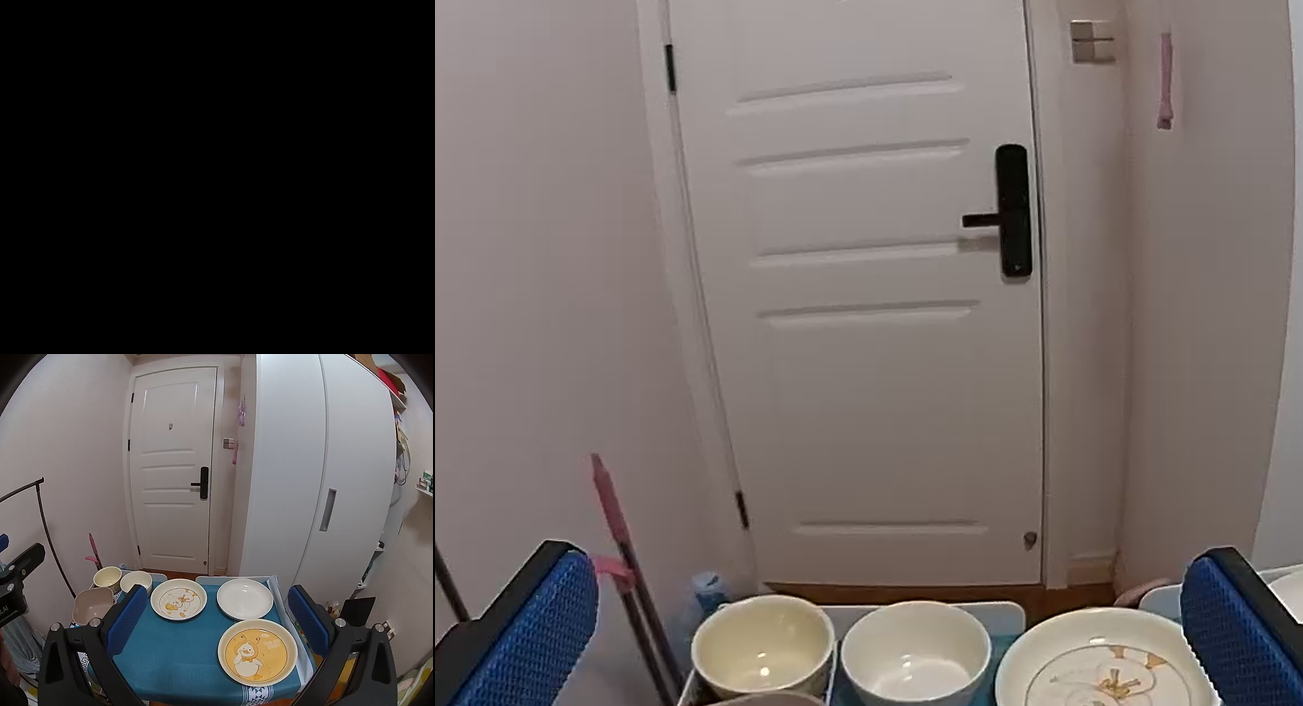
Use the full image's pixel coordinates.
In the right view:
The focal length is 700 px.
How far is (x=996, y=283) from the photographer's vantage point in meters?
1.37

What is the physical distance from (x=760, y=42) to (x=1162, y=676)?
4.135ft

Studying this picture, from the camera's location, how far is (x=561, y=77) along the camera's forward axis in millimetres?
1036

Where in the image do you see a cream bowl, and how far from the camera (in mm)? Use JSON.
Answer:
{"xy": [765, 644], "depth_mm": 583}

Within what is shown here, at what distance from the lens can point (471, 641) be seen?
0.08 meters

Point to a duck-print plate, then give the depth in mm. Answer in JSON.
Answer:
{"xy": [1108, 704], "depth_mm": 501}

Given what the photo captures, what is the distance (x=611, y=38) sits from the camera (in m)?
1.18

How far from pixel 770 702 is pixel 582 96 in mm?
1057

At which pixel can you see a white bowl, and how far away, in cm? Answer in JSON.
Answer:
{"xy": [917, 664], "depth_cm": 55.8}

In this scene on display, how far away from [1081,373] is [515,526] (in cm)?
111.8

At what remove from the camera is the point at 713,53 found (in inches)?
50.66

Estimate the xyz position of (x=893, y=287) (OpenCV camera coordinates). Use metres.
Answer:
(0.049, -0.135, 1.406)

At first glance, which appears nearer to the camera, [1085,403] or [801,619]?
[801,619]

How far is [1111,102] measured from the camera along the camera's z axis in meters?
1.21

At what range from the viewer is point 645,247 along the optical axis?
135.4 centimetres

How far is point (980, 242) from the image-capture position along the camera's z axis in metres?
1.35

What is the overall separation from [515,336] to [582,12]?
0.60m

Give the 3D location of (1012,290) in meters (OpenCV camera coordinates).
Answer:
(0.289, -0.127, 1.372)

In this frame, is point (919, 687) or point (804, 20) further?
point (804, 20)

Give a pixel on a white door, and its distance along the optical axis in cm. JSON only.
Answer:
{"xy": [871, 169], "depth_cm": 132.6}
